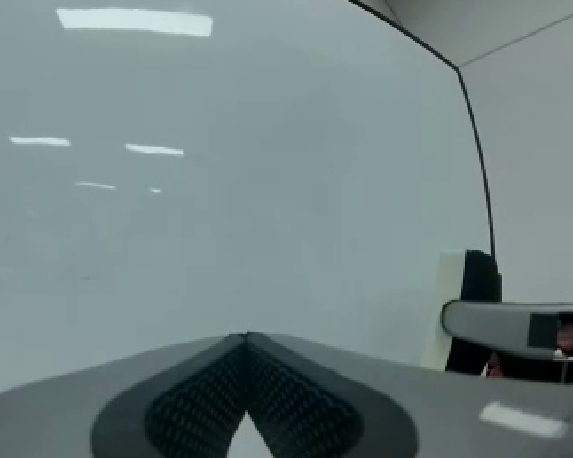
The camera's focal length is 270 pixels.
**Point (334, 109) vs point (302, 251), which is nearer the lens? Tell me briefly.**
Point (302, 251).

**Which is at a greater distance from the camera, the whiteboard seen at (148, 148) or point (396, 261)? Answer in a sentence. It may not be in the frame, in which case answer "not visible".**
Point (396, 261) lies farther out.

**Could you estimate how far point (178, 55) is from the camera? Answer in a sentence.**
That's 26.0 cm.

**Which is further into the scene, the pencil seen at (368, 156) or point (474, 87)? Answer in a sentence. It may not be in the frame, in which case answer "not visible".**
not visible

